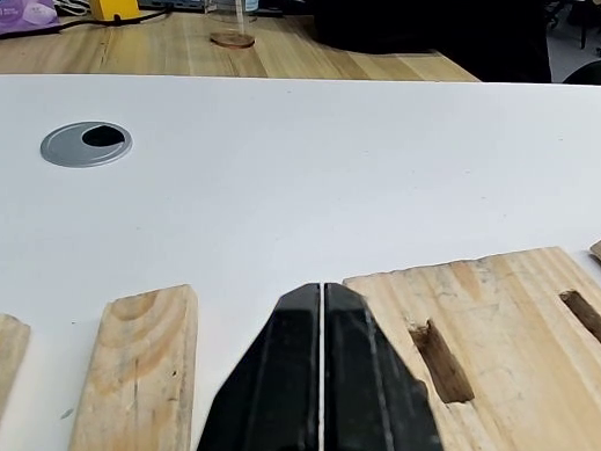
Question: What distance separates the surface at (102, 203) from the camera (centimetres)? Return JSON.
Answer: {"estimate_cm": 22.9}

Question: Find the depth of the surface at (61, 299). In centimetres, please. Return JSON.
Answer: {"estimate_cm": 17.4}

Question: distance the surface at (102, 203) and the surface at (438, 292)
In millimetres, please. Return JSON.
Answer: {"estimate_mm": 208}

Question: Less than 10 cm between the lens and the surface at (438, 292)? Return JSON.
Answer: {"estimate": false}

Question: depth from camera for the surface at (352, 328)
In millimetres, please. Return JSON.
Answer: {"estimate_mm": 72}

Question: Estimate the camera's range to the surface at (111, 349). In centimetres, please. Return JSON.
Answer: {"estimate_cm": 14.0}

